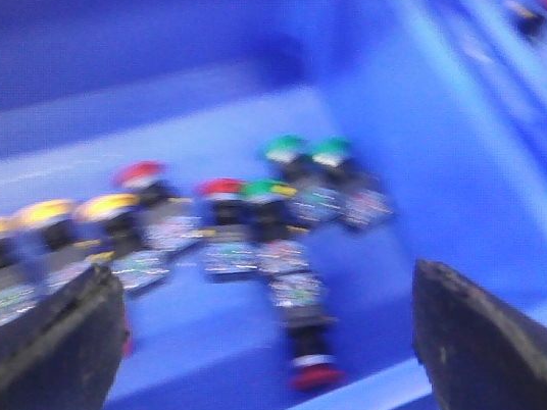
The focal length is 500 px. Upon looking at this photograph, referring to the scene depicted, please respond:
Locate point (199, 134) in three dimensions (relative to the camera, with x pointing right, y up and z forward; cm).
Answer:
(-6.6, 6.4, 44.5)

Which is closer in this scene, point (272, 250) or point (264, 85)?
point (272, 250)

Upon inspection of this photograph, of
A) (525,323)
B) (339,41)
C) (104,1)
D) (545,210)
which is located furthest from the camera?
(339,41)

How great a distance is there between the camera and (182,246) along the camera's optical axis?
1.243ft

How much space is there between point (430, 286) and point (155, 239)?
0.298 metres

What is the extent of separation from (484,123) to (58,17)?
0.976 ft

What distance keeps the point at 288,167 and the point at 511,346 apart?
34.1cm

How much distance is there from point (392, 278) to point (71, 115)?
30.6 cm

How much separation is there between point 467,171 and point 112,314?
0.259m

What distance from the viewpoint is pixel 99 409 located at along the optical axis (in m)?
0.100

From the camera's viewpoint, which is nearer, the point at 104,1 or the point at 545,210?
the point at 545,210

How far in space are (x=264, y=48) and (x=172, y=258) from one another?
224mm

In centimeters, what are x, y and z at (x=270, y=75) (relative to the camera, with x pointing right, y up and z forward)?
(-0.2, 12.6, 48.2)

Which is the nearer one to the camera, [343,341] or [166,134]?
[343,341]

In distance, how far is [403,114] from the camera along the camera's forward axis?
1.161 feet

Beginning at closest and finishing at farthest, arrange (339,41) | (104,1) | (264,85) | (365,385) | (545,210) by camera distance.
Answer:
(365,385) < (545,210) < (104,1) < (339,41) < (264,85)

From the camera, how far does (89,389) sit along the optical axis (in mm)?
94

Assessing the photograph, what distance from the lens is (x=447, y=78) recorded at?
0.299 m

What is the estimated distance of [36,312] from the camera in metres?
0.084

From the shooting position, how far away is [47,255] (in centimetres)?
36.4

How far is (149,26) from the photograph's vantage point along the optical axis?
39.6 centimetres

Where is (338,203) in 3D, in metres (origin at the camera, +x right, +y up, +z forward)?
(0.052, 0.001, 0.402)

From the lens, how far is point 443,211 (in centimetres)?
34.6
